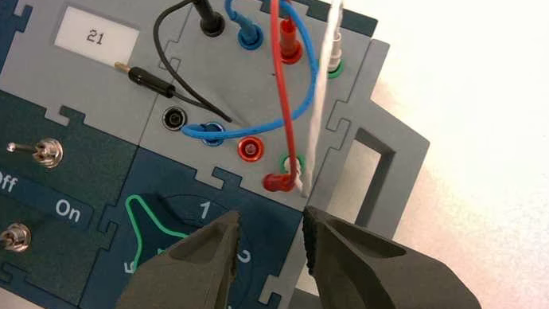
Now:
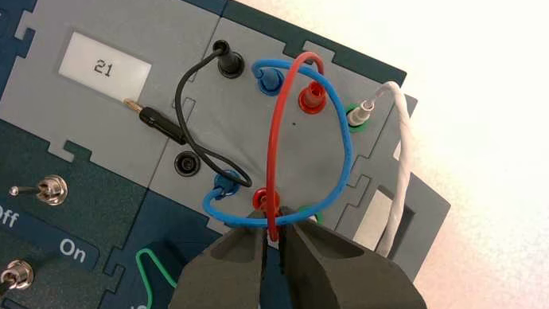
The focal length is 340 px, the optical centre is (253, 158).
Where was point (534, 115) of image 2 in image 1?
[515, 74]
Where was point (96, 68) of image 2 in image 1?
[89, 37]
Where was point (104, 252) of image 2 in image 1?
[98, 209]
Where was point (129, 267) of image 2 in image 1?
[121, 223]
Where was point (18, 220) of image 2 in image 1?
[17, 184]
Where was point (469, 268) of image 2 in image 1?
[466, 230]
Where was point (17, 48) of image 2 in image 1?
[16, 24]
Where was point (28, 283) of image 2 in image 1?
[25, 246]
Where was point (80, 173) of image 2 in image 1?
[75, 135]
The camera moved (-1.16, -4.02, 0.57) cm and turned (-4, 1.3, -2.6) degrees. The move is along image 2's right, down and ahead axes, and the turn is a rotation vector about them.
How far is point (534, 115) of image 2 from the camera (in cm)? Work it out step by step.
Same point in image 1: (515, 74)
Lens distortion: small
Corrected for the turn = (515, 74) rotated by (4, -1.3, 2.6) degrees = (512, 62)
Disparity in y = 62 - 115 = -53 px
Pixels from centre = 62 - 158 = -96 px
Depth = (focal length * move down - pixels from centre * move ahead) / disparity = (340 * (-4.02) - (-96) * 0.57) / (-53) = (-1366.8 - (-54.72)) / (-53) = -1312.08 / (-53) = 24.8 cm
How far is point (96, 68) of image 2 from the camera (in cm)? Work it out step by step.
Same point in image 1: (89, 37)
Lens distortion: small
Corrected for the turn = (89, 37) rotated by (4, -1.3, 2.6) degrees = (81, 0)
Disparity in y = 0 - 68 = -68 px
Pixels from centre = 0 - 158 = -158 px
Depth = (focal length * move down - pixels from centre * move ahead) / disparity = (340 * (-4.02) - (-158) * 0.57) / (-68) = (-1366.8 - (-90.06)) / (-68) = -1276.74 / (-68) = 18.8 cm
